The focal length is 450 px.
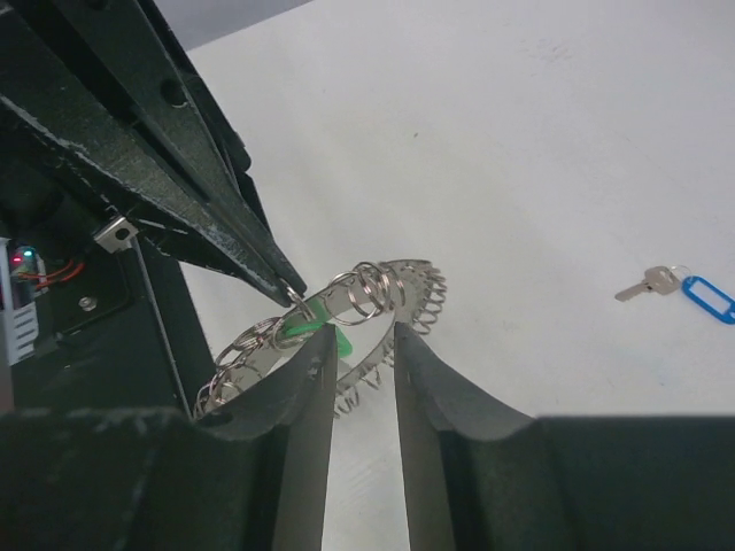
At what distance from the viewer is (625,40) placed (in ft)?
1.659

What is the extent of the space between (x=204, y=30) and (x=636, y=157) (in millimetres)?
597

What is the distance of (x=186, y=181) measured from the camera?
156 mm

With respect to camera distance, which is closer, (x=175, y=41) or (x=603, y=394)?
(x=175, y=41)

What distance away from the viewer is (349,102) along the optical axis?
0.505 metres

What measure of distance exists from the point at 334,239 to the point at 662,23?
1.507ft

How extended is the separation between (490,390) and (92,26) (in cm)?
31.7

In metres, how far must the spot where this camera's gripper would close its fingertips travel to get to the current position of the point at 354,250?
0.268

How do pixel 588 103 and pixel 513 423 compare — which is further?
pixel 588 103

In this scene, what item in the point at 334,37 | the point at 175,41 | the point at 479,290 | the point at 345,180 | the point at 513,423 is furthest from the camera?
the point at 334,37

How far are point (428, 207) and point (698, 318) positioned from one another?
23.9 centimetres

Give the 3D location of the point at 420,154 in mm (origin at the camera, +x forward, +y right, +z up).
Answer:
(458, 53, 130)

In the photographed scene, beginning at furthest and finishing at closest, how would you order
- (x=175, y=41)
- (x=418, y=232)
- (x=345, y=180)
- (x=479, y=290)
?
1. (x=345, y=180)
2. (x=418, y=232)
3. (x=479, y=290)
4. (x=175, y=41)

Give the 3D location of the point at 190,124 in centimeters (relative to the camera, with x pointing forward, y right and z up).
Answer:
(15.3, -6.1, 5.4)

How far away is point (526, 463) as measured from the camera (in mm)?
37

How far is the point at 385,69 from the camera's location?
0.526m

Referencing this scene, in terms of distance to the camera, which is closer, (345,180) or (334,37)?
(345,180)

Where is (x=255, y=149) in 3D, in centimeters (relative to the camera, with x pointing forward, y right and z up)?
(48.8, -12.4, 14.4)

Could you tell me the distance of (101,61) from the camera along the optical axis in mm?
139

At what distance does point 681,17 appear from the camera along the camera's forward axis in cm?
51.2

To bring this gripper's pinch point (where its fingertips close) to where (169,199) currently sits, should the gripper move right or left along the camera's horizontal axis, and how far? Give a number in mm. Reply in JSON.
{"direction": "left", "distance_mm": 66}

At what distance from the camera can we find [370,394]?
1.152 ft

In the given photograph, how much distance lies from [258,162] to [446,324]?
0.873ft

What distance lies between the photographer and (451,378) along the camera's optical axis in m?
0.098

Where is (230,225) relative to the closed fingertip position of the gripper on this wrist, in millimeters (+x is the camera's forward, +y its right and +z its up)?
(9, -48, 37)

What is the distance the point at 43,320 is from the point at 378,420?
319 mm

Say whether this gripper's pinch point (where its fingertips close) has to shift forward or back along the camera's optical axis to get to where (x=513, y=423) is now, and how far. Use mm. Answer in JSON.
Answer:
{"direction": "back", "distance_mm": 79}
